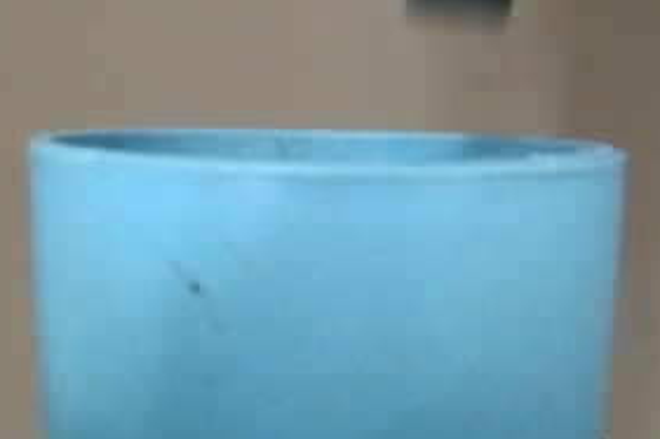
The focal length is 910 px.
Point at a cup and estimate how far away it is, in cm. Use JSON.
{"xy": [327, 346], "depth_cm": 9.3}
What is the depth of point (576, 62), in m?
0.55
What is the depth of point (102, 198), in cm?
9.7
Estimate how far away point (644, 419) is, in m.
0.56
